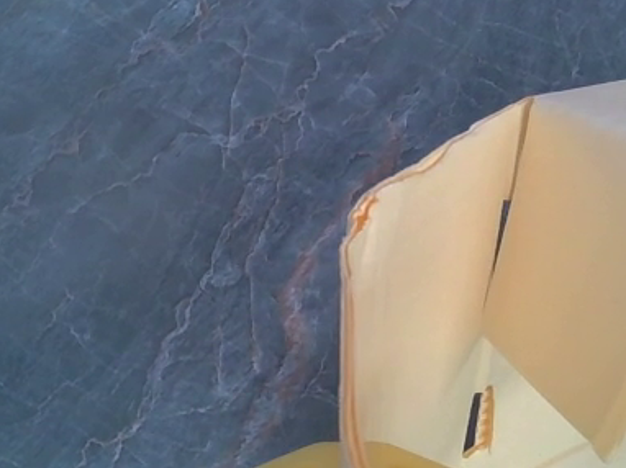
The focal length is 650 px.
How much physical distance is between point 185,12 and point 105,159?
63mm

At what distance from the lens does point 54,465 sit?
0.202 meters

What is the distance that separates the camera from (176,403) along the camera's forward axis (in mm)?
207

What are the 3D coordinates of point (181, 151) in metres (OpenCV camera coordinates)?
(-0.046, -0.029, 0.227)

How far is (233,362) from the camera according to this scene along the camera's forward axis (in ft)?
0.691

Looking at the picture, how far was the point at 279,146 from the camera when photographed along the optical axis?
22.8cm

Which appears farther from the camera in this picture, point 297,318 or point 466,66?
point 466,66

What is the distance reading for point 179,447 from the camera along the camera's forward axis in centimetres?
20.4

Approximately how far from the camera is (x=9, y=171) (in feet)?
0.734

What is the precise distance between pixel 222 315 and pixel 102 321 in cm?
3.9

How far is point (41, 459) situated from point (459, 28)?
20.7 cm

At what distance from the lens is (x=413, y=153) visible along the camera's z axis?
0.228 m

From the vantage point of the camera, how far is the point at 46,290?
8.46 inches

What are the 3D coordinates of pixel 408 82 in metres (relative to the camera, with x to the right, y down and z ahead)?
(0.035, -0.055, 0.235)

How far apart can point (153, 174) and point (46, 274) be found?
1.89 inches

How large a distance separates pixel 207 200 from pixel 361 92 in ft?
0.222

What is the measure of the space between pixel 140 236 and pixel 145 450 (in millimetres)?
69

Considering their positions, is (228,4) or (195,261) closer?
(195,261)

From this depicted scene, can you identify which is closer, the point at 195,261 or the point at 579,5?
the point at 195,261

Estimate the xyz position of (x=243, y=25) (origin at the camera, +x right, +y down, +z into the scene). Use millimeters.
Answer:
(-25, -77, 238)

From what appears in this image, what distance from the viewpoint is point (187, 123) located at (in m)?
0.229
